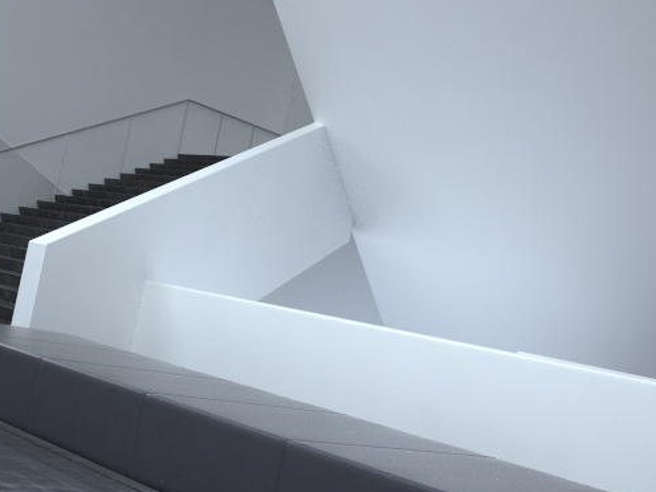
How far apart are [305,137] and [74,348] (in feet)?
28.0

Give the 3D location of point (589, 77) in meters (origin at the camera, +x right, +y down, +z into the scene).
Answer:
(2.49, -1.61, 11.16)

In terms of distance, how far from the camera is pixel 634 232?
12404 mm

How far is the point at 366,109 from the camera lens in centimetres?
1539

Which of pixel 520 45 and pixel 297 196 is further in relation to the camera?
pixel 297 196

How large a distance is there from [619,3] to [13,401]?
20.1 ft

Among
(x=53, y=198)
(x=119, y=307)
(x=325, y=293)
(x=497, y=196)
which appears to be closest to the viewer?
(x=119, y=307)

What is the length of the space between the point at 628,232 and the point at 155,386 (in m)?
7.27

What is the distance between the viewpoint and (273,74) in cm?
2540

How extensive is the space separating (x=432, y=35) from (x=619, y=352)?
15.1ft

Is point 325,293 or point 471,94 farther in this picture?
point 325,293

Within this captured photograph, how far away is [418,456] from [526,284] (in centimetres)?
983

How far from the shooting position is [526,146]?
508 inches

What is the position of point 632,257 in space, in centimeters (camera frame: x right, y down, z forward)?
(328, 12, 1277)

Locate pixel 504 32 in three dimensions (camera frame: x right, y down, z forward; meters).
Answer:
(1.78, -2.15, 11.74)

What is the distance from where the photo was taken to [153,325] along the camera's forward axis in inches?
510

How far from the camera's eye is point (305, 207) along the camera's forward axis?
16660 mm

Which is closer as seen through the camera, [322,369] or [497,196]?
[322,369]

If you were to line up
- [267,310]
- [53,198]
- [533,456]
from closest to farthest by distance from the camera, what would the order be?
[533,456]
[267,310]
[53,198]

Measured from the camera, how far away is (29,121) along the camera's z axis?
19.8m

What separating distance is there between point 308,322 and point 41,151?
10.5 metres

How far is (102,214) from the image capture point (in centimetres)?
1252

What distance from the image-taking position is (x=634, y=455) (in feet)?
27.2
